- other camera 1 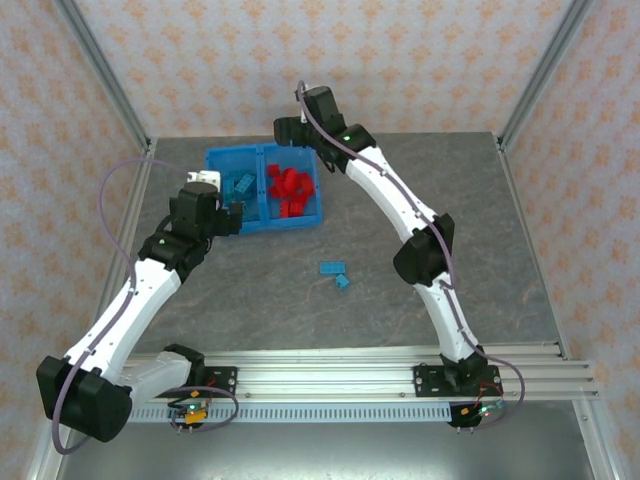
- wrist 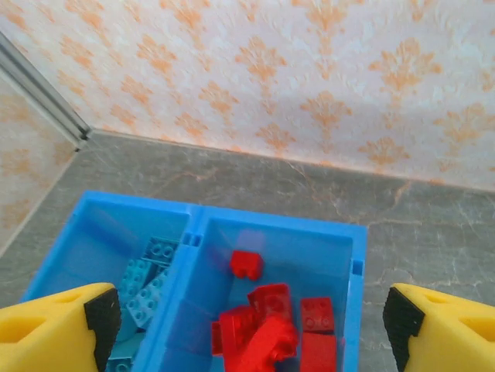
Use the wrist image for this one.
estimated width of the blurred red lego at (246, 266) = 37 mm
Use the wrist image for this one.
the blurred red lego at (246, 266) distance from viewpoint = 340 mm
